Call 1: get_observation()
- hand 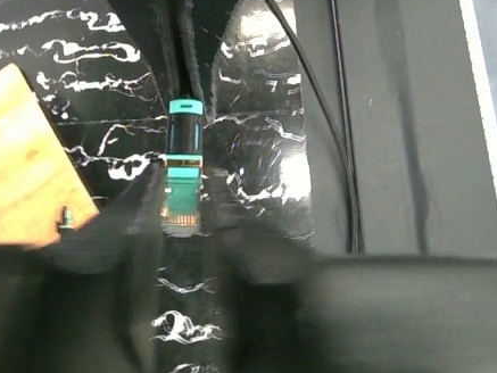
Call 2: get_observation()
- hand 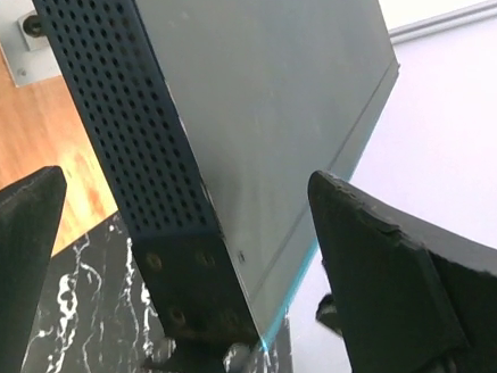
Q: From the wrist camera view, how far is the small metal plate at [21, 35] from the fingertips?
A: 14.8in, roughly.
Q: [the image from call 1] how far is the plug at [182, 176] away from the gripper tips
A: 0.5in from the fingertips.
